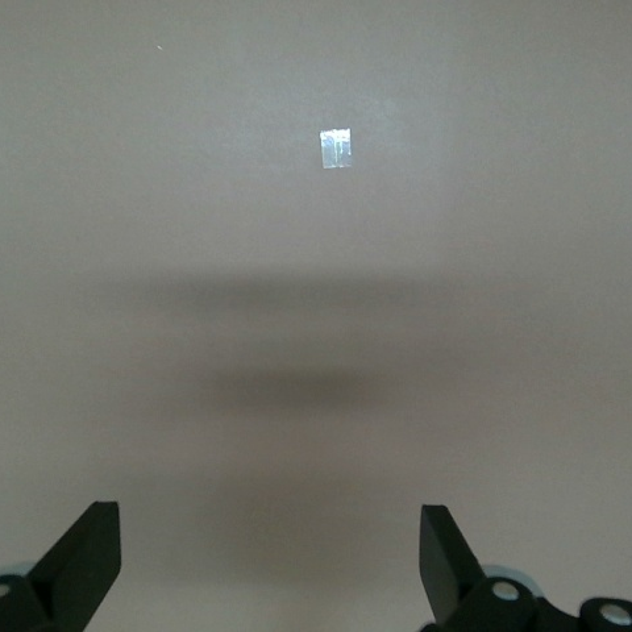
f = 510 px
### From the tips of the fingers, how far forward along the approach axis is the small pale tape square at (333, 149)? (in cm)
27.1 cm

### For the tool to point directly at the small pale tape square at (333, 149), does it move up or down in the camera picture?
Up

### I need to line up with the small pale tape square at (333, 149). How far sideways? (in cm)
Right: 3.4 cm

